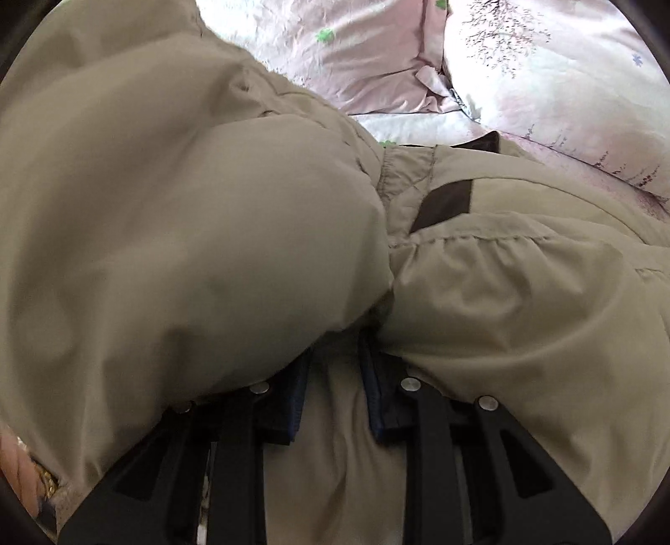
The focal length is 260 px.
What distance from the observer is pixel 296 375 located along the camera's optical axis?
3.04 inches

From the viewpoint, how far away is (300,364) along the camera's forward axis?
0.272 feet

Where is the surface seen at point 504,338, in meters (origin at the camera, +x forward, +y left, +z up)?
(0.064, -0.053, -0.020)

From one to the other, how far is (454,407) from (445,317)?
2.9 centimetres

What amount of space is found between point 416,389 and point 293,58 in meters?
0.361

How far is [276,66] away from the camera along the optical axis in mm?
252

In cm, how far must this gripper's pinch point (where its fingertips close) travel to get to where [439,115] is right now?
31.2

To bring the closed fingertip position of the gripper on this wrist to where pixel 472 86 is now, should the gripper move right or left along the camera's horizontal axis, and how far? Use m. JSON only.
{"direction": "right", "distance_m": 0.172}

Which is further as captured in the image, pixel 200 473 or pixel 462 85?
pixel 462 85

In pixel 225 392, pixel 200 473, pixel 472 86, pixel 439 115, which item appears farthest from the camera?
pixel 439 115

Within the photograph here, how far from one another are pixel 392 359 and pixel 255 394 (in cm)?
4.7

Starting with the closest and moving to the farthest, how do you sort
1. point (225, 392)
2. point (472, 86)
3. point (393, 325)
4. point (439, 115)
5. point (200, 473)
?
point (200, 473) < point (225, 392) < point (393, 325) < point (472, 86) < point (439, 115)

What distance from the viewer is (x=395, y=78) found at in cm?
25.3

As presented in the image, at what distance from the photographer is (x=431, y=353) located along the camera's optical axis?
0.267 ft

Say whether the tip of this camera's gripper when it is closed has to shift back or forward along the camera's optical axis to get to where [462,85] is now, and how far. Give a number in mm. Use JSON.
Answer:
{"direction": "forward", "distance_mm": 102}

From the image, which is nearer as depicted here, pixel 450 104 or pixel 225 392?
pixel 225 392

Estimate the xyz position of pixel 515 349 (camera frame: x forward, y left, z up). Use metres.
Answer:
(0.062, -0.056, -0.024)

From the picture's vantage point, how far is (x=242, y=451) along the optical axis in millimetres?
45

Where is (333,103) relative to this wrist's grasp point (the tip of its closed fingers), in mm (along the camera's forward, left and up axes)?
(151, 0, 256)

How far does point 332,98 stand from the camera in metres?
0.275

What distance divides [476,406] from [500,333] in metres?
0.023

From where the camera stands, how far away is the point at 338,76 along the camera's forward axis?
250 mm

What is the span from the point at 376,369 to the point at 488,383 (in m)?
0.038

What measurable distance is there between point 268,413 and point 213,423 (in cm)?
1.6

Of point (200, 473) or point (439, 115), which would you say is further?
point (439, 115)

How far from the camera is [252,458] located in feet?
0.145

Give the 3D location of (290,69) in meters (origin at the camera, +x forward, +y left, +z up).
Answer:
(0.251, 0.055, 0.262)
